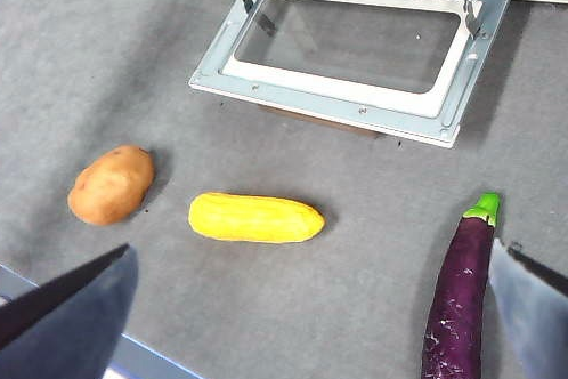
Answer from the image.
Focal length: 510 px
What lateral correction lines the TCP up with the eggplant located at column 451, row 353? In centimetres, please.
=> 8.7 centimetres right
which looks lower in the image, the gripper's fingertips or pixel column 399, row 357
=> pixel column 399, row 357
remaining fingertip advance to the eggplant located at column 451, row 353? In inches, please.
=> 6.8 inches
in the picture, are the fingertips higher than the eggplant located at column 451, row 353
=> yes
